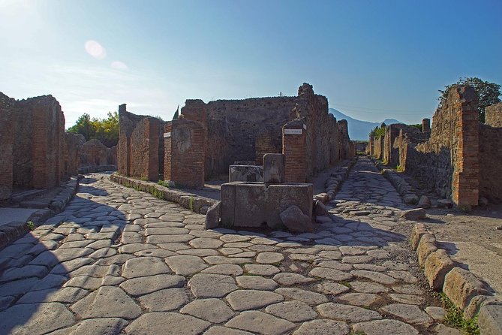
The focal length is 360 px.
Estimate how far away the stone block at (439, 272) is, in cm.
324.2
